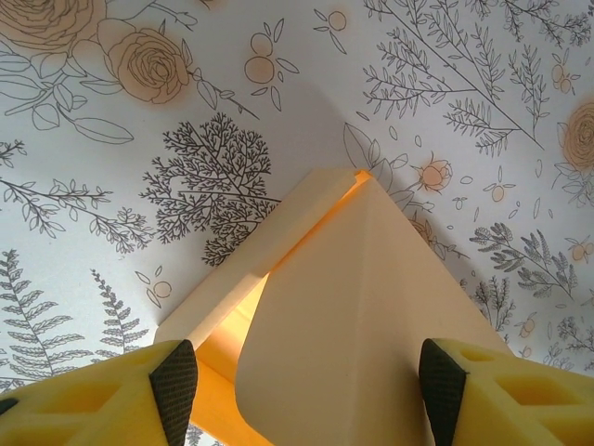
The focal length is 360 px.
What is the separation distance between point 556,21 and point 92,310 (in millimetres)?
278

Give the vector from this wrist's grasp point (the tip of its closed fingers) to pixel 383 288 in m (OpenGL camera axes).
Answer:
(0.026, 0.013, -0.026)

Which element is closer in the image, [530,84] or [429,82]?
[429,82]

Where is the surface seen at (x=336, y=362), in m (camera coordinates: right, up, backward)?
(0.010, -0.037, -0.095)

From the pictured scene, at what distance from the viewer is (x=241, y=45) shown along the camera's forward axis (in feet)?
0.486

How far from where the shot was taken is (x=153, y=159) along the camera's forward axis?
5.71 inches

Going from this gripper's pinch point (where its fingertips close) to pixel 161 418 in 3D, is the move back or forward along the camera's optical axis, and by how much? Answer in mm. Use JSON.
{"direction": "back", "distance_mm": 19}

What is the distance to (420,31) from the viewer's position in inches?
6.84

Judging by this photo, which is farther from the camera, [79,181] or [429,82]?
[429,82]

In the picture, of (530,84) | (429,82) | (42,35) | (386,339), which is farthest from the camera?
(530,84)

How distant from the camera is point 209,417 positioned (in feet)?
0.504

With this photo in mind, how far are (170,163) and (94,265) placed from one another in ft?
0.168

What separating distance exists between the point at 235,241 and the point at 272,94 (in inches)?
2.61

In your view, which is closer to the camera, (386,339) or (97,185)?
(386,339)

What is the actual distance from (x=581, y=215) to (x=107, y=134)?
0.923 feet

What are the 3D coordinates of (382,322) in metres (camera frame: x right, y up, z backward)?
(0.025, -0.030, -0.109)

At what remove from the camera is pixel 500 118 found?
0.657ft

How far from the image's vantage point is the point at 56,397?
6.5cm

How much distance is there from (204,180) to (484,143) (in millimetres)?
152

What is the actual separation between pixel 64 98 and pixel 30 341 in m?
0.096

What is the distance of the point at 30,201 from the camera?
133 mm

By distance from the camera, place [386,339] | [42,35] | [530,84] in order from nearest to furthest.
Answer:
[386,339], [42,35], [530,84]

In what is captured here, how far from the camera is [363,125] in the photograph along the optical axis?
0.568 ft

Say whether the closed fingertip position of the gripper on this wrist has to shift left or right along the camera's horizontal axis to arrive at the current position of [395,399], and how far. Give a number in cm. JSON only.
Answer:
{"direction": "right", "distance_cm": 2.3}

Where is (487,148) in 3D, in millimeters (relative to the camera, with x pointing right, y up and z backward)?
(105, 42, -201)

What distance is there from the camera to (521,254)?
226 millimetres

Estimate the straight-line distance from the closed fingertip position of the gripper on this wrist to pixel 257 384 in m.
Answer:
0.021
